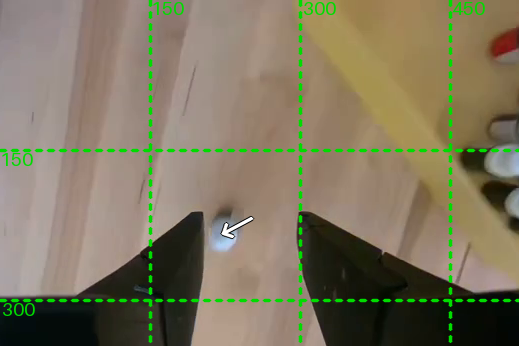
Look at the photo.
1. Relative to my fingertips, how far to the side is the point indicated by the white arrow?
0.5 inches to the left
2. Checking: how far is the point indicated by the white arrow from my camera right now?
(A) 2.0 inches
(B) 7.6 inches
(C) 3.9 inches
B
